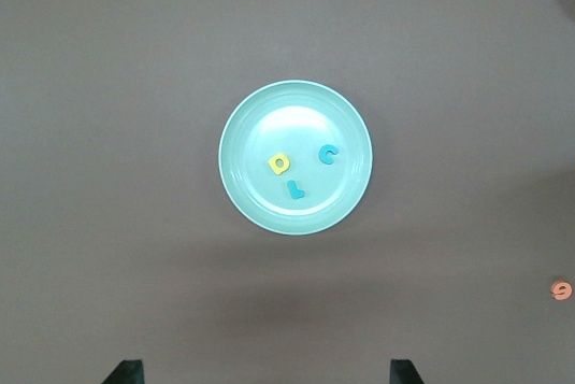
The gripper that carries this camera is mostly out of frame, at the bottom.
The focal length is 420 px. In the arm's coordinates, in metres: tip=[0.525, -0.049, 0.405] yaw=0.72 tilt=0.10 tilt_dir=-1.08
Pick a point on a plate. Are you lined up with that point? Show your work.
Plate: at (295, 144)
Going straight down, the gripper lands at: (293, 202)
Error right in the picture ≈ 0.003 m
Error up in the picture ≈ 0.077 m
Picture right, in the arm's axes = (cos(yaw), sin(yaw)) = (cos(0.72), sin(0.72)) = (0.752, 0.659)
Picture up, in the arm's axes = (-sin(yaw), cos(yaw)) = (-0.659, 0.752)
Move = error right × picture right + error up × picture up = 0.003 × (0.752, 0.659) + 0.077 × (-0.659, 0.752) = (-0.048, 0.060) m
Target = tip + move = (0.525, -0.049) + (-0.048, 0.060) = (0.477, 0.011) m
Length of the move = √((-0.048)² + 0.060²) = 0.077 m
Lined up (within 0.02 m)? 0.077 ≥ 0.02, so no
